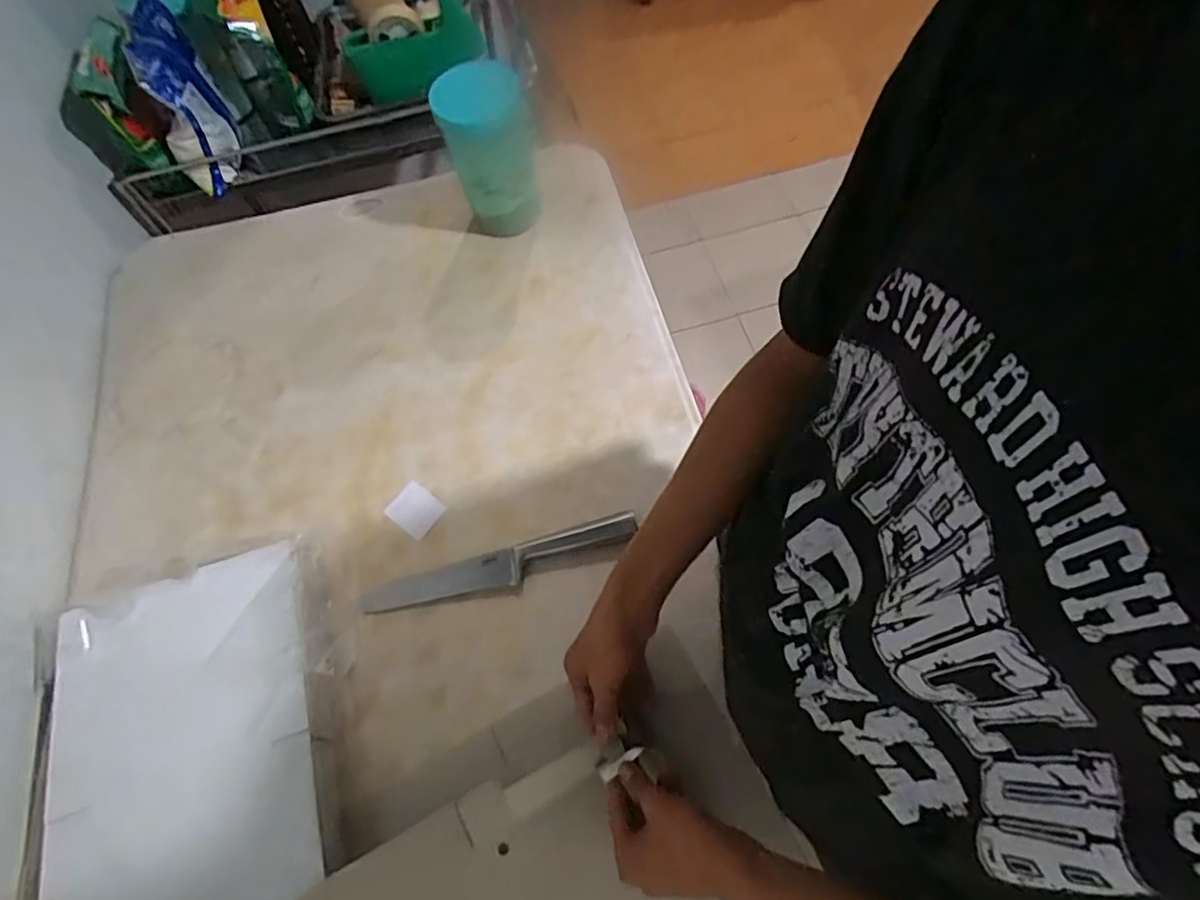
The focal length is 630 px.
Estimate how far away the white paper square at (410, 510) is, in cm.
72.2
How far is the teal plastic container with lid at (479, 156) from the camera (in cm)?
82.8
